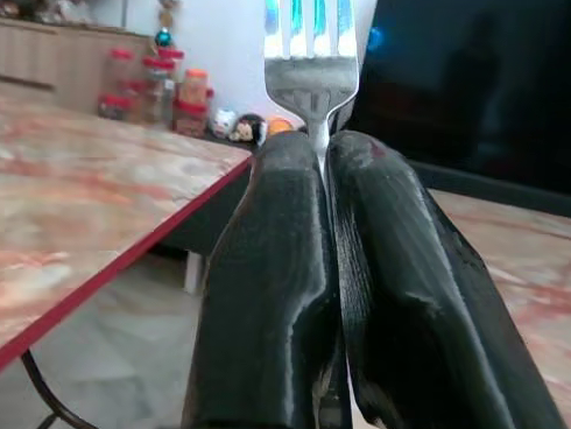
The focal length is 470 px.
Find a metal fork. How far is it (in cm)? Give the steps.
Pixel: (315, 85)
Edge pixels: (264, 56), (356, 49)
Span in the image = sqrt((356 - 264)^2 + (56 - 49)^2) = 92 px
Real span: about 2.2 cm
Distance = focal length * real span / span in the image = 470 * 2.2 / 92 = 11.2 cm
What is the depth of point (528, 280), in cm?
50.8
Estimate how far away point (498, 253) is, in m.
0.575
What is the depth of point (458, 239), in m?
0.065
